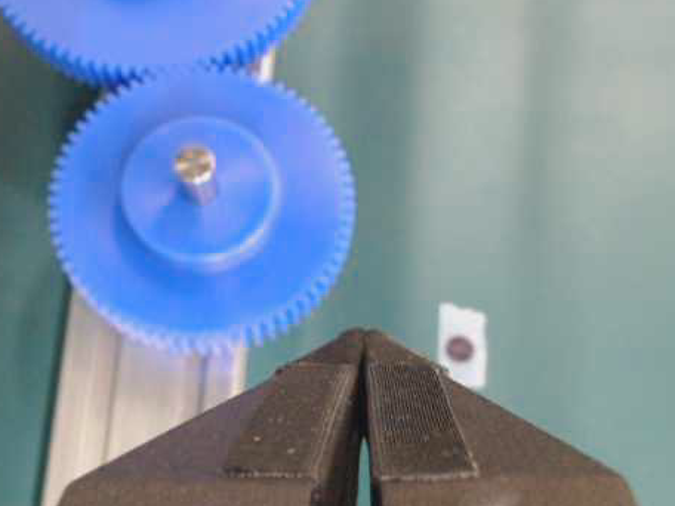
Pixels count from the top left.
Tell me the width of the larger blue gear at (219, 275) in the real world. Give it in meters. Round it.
~0.09 m

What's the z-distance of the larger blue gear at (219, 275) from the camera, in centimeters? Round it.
~29 cm

